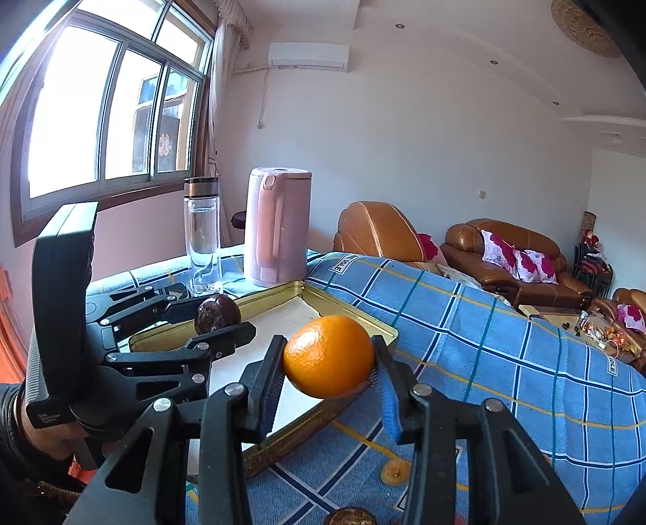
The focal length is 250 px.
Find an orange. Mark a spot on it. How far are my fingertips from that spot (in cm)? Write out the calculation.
Where the fingertips would meet: at (327, 346), depth ≈ 12.9 cm
Orange: at (328, 355), depth ≈ 9.0 cm
Forward = object depth - fingertip depth = 9.0 - 12.9 = -3.9 cm
Right of the fingertips ≈ 0.0 cm
Down from the fingertips ≈ -0.7 cm
Straight-line distance = sqrt(forward^2 + right^2 + down^2) = sqrt((-3.9)^2 + 0.0^2 + (-0.7)^2) = 4.0 cm
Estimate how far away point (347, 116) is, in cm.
208.3
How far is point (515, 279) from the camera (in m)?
1.805
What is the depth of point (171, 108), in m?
1.492
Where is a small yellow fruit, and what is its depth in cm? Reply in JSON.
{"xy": [396, 471], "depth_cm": 15.5}
